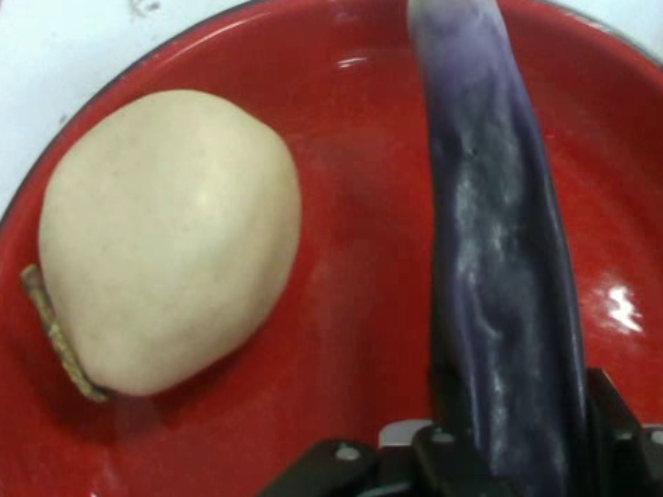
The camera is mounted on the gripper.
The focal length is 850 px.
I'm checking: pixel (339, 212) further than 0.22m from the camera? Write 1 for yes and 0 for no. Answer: 1
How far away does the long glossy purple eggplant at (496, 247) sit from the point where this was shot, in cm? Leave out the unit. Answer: 17.3
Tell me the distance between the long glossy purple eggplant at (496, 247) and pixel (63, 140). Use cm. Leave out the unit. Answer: 16.1
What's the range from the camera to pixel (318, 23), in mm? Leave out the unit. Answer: 287
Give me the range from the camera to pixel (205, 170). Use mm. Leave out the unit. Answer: 228
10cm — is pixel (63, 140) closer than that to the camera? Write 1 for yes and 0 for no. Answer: 0
